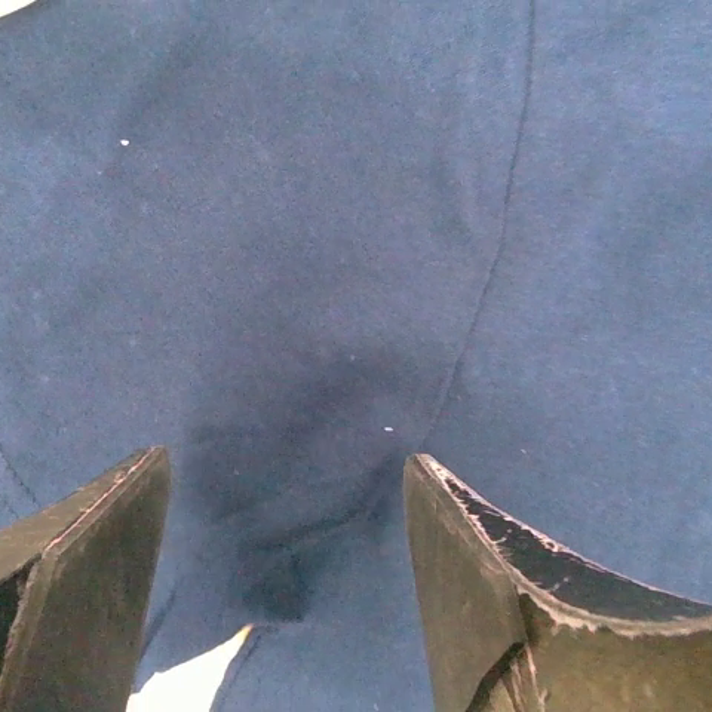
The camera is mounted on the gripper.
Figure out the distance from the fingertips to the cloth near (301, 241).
About 55 millimeters
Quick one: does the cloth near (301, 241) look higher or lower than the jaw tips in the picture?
Higher
